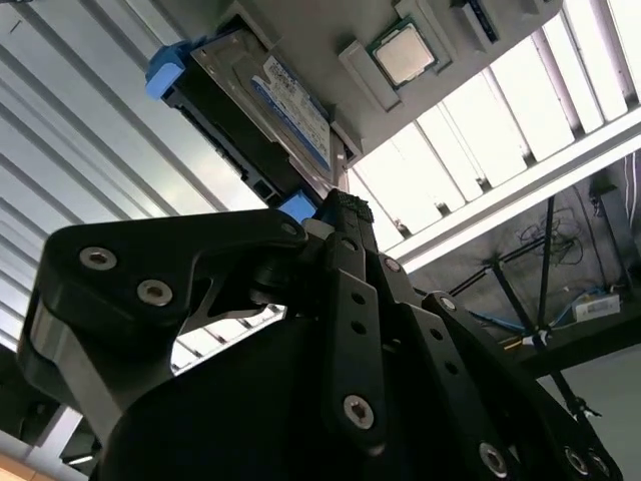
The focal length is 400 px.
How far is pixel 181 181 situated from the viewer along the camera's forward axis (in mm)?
347

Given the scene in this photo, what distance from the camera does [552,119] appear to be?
1.016 ft

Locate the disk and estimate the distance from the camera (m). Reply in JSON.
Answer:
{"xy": [298, 109], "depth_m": 0.230}

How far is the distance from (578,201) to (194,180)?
1306 mm

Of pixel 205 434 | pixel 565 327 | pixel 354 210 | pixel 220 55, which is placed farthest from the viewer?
pixel 565 327

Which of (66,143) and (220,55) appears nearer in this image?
(220,55)

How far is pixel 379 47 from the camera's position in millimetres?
271

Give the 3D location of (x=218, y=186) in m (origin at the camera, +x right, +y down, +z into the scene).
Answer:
(-0.087, -0.045, 0.349)

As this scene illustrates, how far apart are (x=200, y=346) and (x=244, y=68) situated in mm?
352

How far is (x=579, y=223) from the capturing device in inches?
51.03

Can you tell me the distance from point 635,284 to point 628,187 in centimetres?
37.9

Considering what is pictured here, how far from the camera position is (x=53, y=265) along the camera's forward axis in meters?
0.069

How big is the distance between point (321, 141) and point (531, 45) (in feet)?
0.592

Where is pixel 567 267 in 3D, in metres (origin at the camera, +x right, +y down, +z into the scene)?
(0.876, 0.100, 1.388)

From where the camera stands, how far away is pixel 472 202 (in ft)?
1.148

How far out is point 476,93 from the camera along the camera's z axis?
30.1 centimetres

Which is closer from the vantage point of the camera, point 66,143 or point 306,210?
point 306,210

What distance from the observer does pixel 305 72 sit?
0.286 metres
